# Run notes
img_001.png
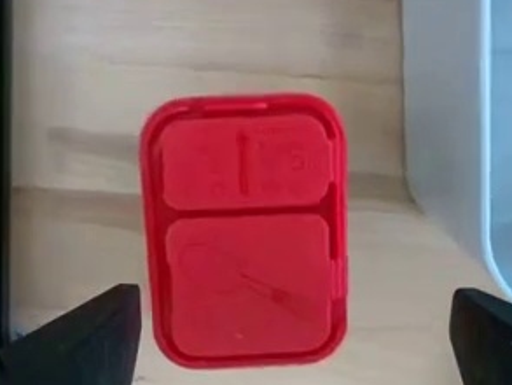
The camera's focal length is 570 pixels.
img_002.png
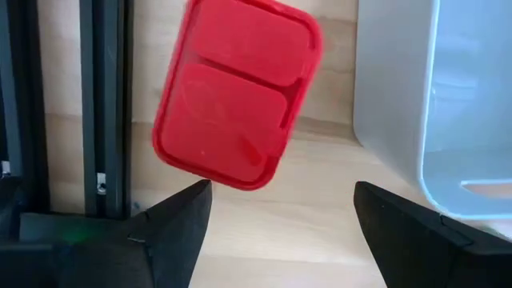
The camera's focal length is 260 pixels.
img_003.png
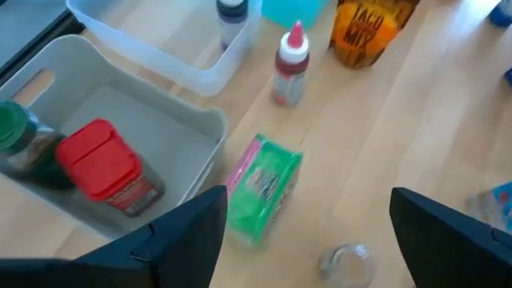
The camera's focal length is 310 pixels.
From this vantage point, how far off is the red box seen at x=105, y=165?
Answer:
26.1 cm
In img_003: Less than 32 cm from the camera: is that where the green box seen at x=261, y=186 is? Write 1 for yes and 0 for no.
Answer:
1
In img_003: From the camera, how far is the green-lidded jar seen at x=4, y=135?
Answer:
24.0 cm
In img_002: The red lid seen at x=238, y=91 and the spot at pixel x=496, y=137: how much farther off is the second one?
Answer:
9.1 cm
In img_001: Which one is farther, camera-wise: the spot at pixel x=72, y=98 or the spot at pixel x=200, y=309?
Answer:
the spot at pixel x=72, y=98
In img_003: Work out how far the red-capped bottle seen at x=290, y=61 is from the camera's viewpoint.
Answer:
30.1 cm
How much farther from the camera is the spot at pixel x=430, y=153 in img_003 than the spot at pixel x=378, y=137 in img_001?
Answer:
14.3 cm
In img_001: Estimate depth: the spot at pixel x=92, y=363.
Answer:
8.1 cm
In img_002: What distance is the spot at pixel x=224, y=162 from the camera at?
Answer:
9.8 cm
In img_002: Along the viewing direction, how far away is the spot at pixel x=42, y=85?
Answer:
16.2 cm
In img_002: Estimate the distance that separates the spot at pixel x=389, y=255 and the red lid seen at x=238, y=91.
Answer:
7.4 cm
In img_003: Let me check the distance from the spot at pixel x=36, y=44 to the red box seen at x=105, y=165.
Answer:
22.5 cm
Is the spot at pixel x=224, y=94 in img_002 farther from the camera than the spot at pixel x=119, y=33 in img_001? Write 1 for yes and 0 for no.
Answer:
0
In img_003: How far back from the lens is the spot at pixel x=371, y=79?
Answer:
39.4 cm
